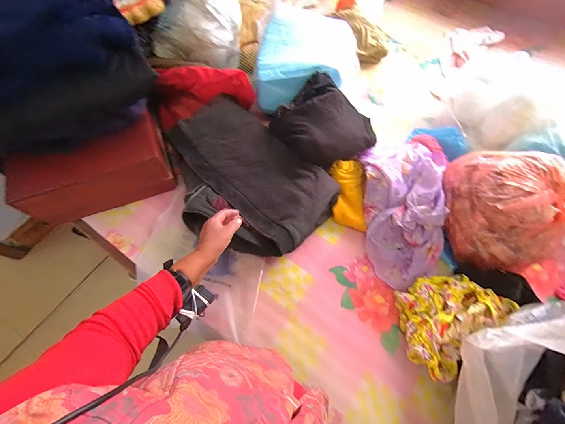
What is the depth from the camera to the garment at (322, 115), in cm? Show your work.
Edges: (306, 81), (371, 147)
True span parallel to the image plane ≈ 26.9 cm
Apparent span = √((371 - 306)² + (147 - 81)²) = 93 px
Focal length ≈ 260 px
Distance from the camera = focal length · true span / apparent span = 260 · 26.9 / 93 = 75.2 cm
